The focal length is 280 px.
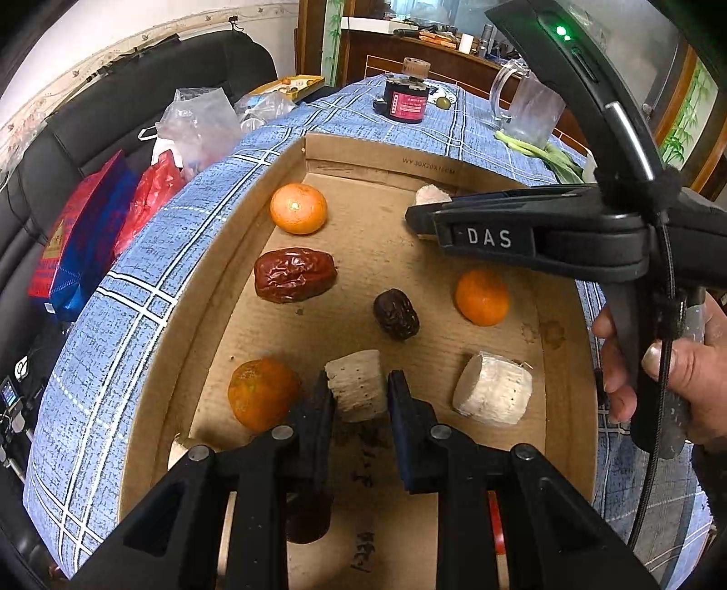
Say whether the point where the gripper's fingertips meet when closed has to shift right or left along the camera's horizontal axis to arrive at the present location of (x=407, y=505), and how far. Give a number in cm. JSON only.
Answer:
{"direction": "right", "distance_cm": 2.1}

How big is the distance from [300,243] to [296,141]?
8.4 cm

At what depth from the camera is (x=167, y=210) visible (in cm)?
17.2

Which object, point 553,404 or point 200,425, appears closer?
point 200,425

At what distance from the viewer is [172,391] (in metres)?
0.100

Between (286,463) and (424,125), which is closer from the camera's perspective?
(286,463)

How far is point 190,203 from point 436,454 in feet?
0.734

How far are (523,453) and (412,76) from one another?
14.60 inches

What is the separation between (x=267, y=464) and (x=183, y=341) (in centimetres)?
7.7

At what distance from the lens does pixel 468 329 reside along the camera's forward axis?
0.154 meters

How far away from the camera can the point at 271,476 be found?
0.188ft

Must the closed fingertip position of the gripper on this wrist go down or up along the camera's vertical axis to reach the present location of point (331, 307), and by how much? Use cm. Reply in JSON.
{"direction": "up", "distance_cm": 3.3}

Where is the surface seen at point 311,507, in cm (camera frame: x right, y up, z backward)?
(-2.0, -7.8, -8.6)

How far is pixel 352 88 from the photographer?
34.9 cm

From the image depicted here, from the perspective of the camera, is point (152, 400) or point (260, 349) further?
point (260, 349)

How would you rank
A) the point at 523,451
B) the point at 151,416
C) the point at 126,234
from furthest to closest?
the point at 126,234, the point at 151,416, the point at 523,451

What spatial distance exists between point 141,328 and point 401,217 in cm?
18.9

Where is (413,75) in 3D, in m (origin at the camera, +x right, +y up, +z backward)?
(0.062, 0.278, -0.248)

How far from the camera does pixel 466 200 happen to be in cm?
12.0

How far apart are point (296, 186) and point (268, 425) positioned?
0.133m

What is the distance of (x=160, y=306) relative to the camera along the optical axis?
0.436 feet

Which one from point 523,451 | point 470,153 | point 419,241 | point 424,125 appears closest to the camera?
point 523,451

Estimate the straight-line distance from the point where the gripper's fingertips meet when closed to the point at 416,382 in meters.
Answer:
0.028

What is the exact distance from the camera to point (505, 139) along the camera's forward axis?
320mm

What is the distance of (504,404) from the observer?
10.6 cm

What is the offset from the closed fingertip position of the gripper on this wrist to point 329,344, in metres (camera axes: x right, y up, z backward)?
(-0.016, 0.015, -0.010)

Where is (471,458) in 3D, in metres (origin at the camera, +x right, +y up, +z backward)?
(0.029, -0.041, -0.062)
